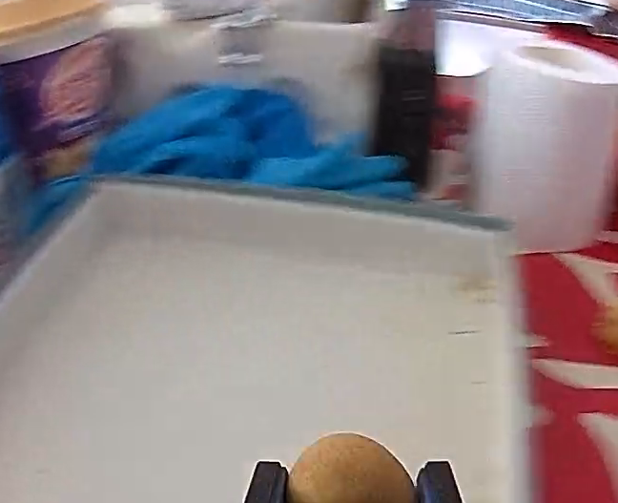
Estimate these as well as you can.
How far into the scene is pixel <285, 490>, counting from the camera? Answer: Looks like 10.9 centimeters.
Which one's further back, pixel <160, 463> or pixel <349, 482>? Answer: Pixel <160, 463> is more distant.
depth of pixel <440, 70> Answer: Around 31.0 centimeters.
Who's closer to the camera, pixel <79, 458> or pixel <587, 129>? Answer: Pretty sure it's pixel <79, 458>.
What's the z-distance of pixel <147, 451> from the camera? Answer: About 19.7 centimeters from the camera.
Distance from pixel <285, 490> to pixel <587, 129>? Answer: Approximately 23.8 centimeters.
